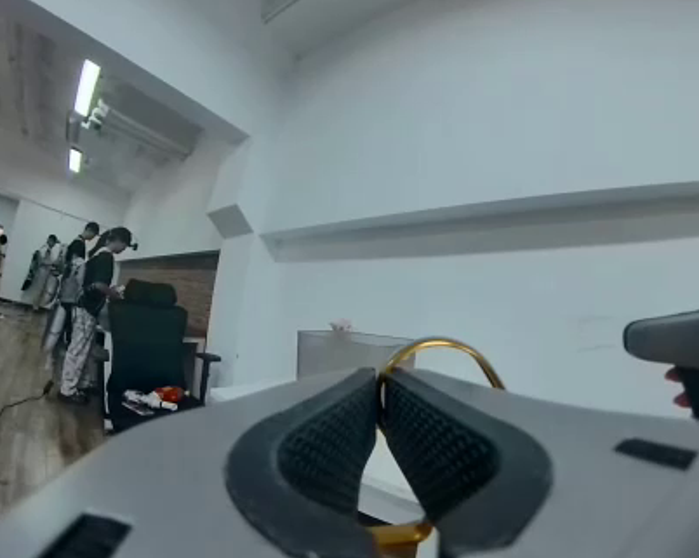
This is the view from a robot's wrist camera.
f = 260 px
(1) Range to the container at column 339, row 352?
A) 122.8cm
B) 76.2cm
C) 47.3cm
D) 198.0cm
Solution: B) 76.2cm
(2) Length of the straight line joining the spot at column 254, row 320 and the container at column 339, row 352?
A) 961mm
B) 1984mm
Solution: A) 961mm
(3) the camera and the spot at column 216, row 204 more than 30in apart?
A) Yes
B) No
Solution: A) Yes
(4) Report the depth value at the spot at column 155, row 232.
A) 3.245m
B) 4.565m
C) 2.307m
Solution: A) 3.245m
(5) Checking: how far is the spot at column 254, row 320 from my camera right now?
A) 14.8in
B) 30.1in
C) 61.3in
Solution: C) 61.3in
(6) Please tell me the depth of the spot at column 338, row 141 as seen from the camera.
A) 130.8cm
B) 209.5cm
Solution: A) 130.8cm
